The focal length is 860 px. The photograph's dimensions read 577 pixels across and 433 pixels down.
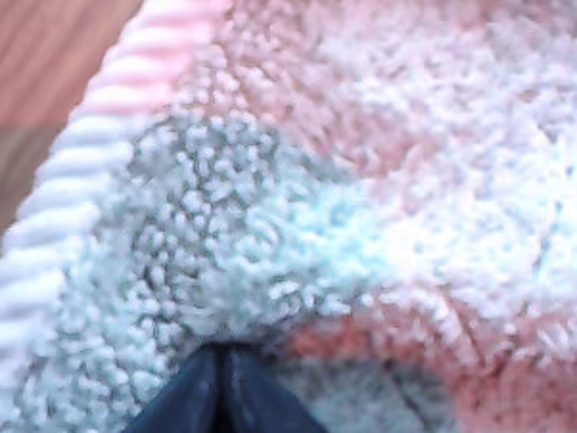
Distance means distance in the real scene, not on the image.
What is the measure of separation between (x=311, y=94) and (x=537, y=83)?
34 millimetres

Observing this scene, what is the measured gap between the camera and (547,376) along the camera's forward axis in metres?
0.12

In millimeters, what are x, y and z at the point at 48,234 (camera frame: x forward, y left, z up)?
(126, 36, -3)

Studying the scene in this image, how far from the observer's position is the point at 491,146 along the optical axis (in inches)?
5.28

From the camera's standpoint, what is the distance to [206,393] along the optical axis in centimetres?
11.4

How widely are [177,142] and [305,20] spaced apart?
29 mm

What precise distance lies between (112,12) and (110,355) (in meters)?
0.06

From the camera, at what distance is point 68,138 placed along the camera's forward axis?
13.1 cm

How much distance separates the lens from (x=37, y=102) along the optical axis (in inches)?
5.80

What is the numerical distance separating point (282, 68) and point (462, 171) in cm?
3.2

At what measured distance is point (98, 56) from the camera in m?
0.15

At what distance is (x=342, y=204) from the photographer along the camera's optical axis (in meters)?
0.13

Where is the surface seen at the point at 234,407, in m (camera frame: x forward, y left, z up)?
(0.112, 0.007, -0.024)

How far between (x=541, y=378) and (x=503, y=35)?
5.2 centimetres

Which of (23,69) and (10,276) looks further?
(23,69)

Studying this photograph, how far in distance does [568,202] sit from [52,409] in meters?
0.08

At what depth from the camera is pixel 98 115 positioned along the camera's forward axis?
0.434ft

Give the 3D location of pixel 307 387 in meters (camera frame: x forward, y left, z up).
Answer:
(0.124, -0.003, -0.024)

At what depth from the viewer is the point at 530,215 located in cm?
13.0
